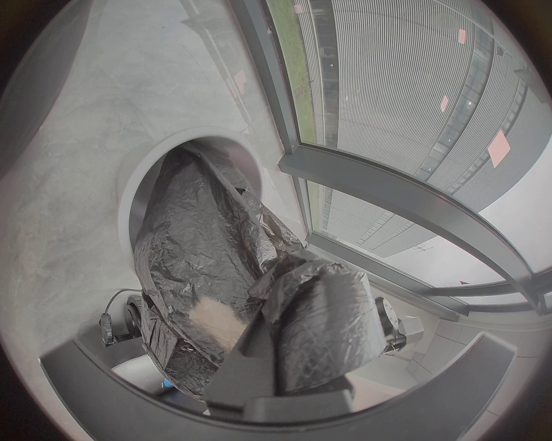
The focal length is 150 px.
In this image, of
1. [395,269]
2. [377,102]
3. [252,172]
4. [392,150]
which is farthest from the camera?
[395,269]

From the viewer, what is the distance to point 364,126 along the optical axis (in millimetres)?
436

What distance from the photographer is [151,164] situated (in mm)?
95

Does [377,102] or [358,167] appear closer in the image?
[377,102]

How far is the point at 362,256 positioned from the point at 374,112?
1671mm

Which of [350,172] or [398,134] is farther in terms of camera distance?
[350,172]

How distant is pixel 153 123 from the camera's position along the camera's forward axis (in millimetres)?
224

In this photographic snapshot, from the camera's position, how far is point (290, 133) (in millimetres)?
598

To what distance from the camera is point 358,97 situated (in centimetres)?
35.2

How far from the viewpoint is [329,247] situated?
1.806 meters

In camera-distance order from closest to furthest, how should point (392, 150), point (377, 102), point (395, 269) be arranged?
point (377, 102) → point (392, 150) → point (395, 269)

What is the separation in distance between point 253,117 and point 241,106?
71 millimetres

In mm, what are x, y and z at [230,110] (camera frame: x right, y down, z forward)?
(-137, -328, 371)

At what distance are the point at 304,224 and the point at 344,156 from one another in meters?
1.020

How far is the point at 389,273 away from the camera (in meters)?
1.454

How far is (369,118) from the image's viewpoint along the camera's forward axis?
39.6 cm

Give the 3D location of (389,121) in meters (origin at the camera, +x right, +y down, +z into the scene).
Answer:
(0.374, -0.331, 0.360)

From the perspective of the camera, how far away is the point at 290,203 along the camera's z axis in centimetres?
104.9

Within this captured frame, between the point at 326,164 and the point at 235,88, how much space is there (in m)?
0.443

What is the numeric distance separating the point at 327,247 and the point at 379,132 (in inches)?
61.00

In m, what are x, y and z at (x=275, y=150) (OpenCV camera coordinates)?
(-0.004, -0.328, 0.656)

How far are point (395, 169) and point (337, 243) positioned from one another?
1.344 metres

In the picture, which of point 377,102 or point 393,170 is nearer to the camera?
point 377,102
